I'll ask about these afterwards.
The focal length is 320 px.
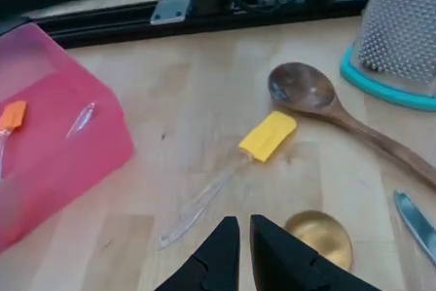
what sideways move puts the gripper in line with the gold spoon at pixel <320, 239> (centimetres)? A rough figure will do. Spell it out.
Right: six centimetres.

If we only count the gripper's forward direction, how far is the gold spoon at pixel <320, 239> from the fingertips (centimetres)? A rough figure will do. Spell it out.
Eight centimetres.

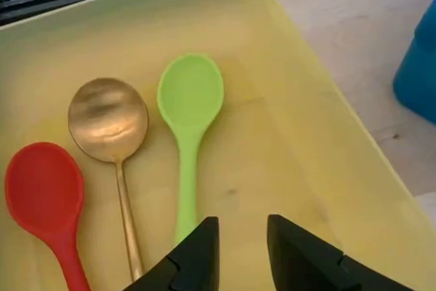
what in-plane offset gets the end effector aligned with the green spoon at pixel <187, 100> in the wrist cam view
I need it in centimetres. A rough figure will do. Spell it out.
Left: two centimetres, up: three centimetres.

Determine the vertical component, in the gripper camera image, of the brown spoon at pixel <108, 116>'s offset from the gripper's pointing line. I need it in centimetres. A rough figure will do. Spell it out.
Up: two centimetres.

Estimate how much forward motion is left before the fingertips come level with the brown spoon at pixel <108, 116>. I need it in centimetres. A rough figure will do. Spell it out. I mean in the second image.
Ten centimetres.

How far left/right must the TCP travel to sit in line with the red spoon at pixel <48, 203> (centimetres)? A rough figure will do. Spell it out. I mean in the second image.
Left: ten centimetres.

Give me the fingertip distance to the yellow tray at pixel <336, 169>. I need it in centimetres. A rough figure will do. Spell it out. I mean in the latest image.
Ten centimetres.

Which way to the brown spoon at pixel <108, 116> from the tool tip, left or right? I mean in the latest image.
Left.

